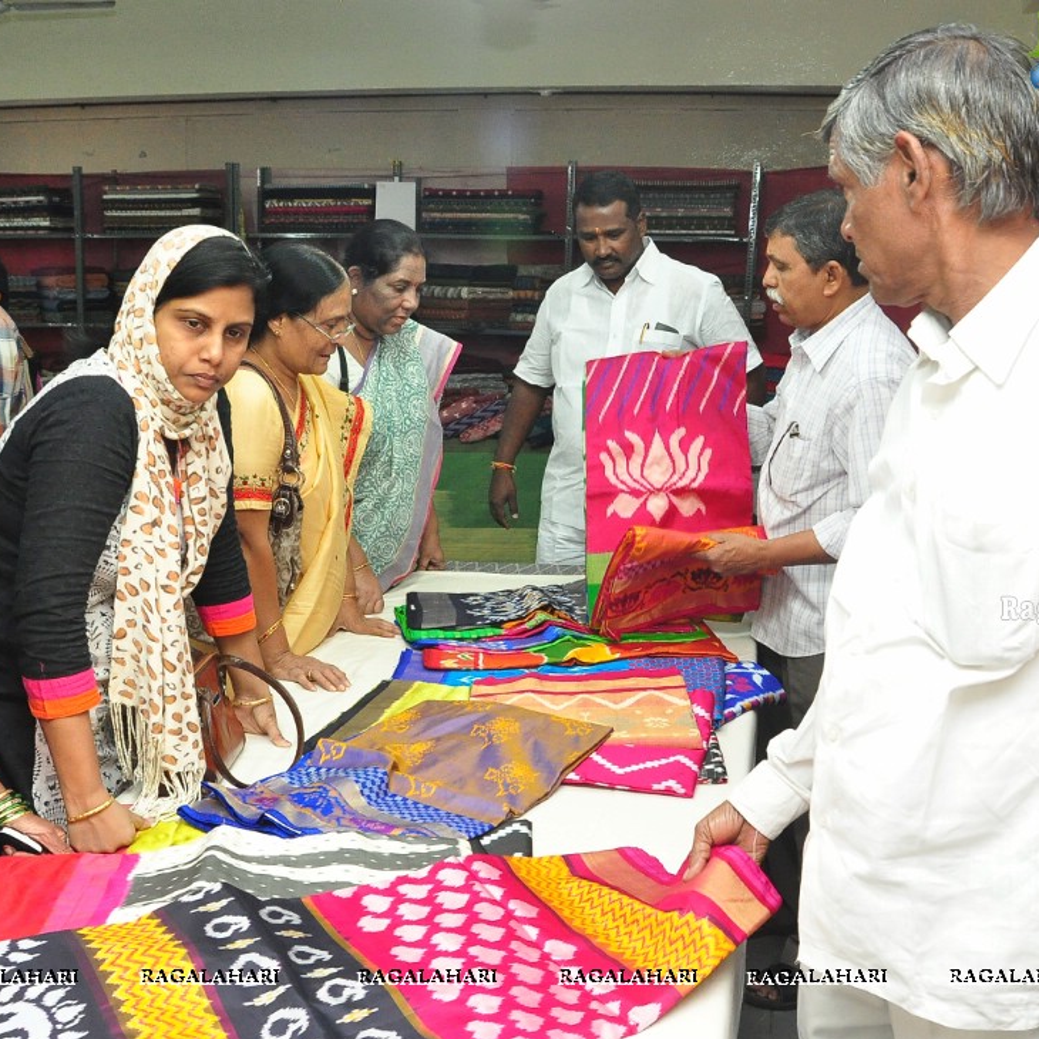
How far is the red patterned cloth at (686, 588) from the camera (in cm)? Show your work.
Endpoints: (591, 610), (761, 577)
Actual span: about 39.6 cm
Span in pixels = sqrt((761 - 591)^2 + (610 - 577)^2) = 173 px
Focal length: about 1210 px
Depth = focal length * actual span / span in pixels = 1210 * 39.6 / 173 = 277.0 cm
